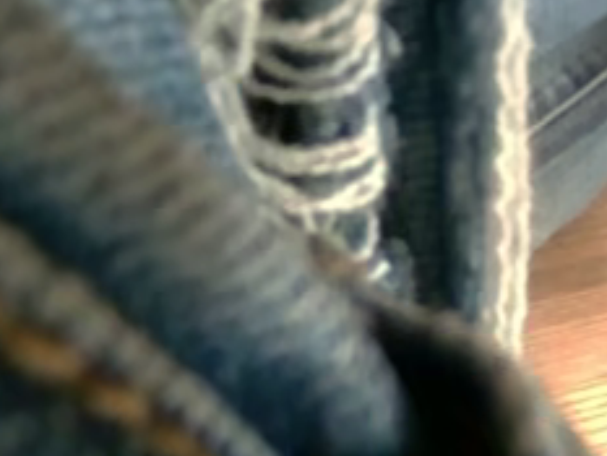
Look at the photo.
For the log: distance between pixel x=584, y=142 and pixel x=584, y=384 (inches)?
About 4.2 in
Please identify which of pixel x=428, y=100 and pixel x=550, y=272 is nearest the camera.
Pixel x=428, y=100
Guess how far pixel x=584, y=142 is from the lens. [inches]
About 12.3 in
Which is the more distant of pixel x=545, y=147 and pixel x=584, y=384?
Pixel x=584, y=384
